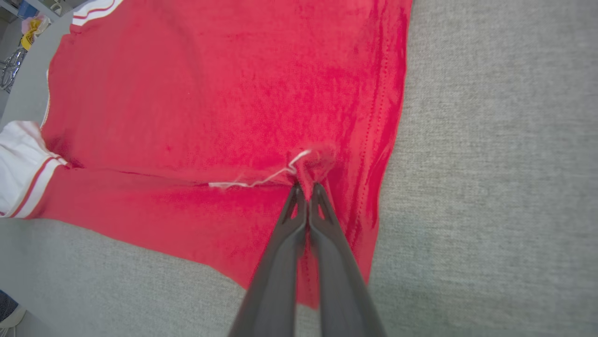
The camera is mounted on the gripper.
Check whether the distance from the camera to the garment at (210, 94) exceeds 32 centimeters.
No.
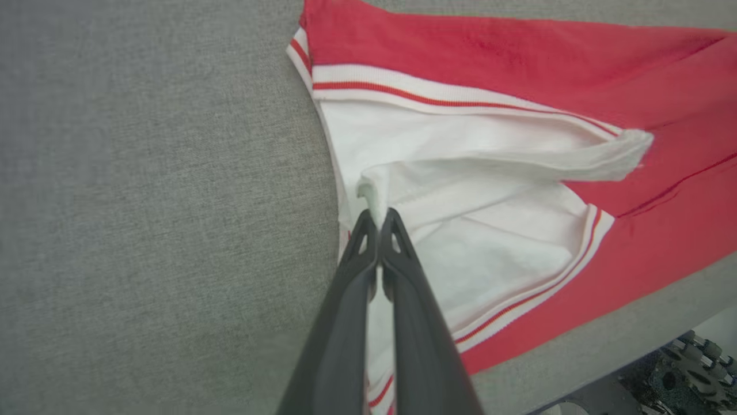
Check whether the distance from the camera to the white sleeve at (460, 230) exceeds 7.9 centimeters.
Yes.
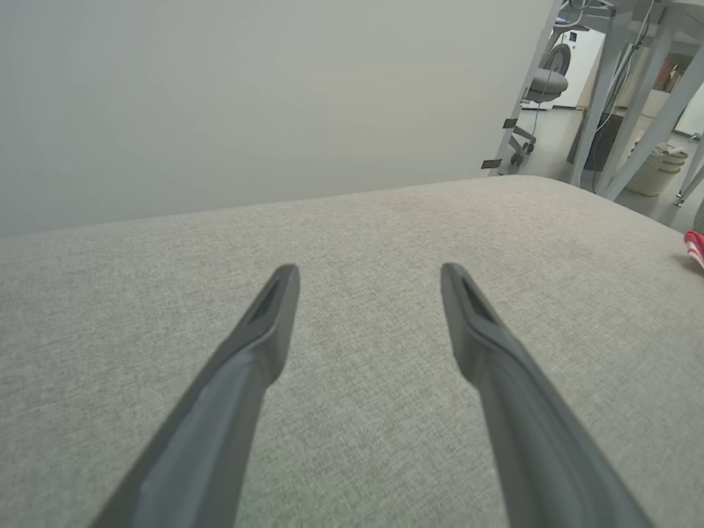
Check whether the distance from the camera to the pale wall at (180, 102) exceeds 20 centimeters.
Yes.
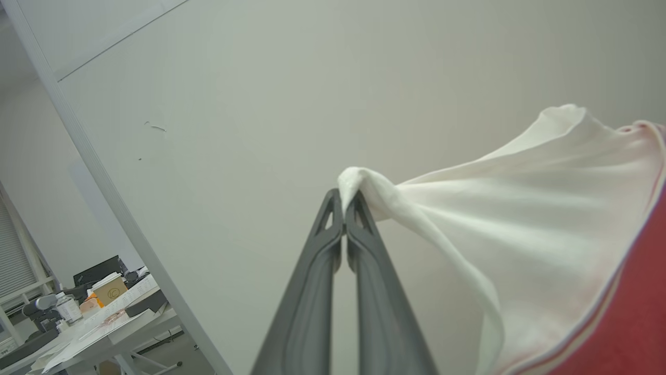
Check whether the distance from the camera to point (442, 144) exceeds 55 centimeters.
No.
